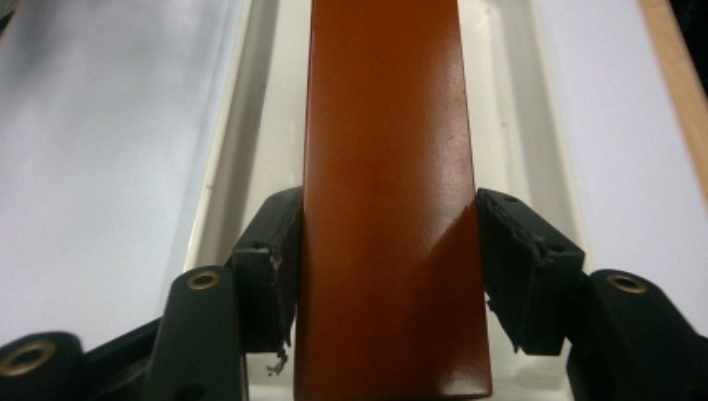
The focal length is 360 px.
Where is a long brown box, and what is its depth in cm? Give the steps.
Pixel: (391, 326)
Edges: (304, 200), (473, 200)
Size in the image = 473 − 304 = 169 px
Physical size ≈ 4.2 cm
Depth = focal length × physical size ÷ size in the image = 360 × 4.2 ÷ 169 = 8.9 cm
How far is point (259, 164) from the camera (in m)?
0.22
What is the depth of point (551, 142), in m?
0.23
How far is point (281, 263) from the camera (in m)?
0.07
